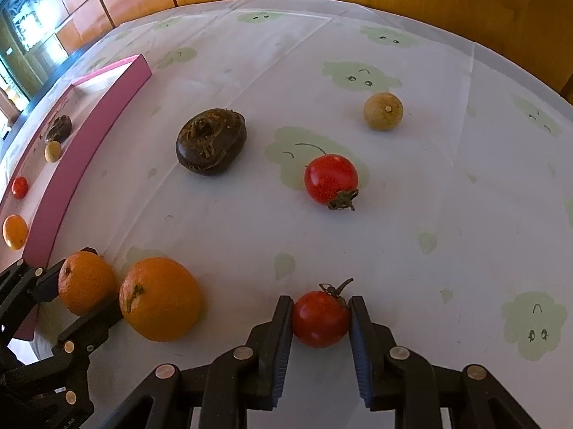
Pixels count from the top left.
Q1. The dark brown fruit at (212, 139) is the destination. Which way should the small tan fruit at (383, 110) be pushed: left or right?
A1. left

Q2. Based on the image, is the small red tomato at (331, 177) less than 40 mm across?
A2. yep

Q3. To put the dark brown fruit at (212, 139) where the small red tomato at (331, 177) is, should it go right or left in the photo?
A3. right

Q4. in the photo, does the small tan fruit at (383, 110) have to go down or up to get to the small red tomato at (331, 177)?
A4. down

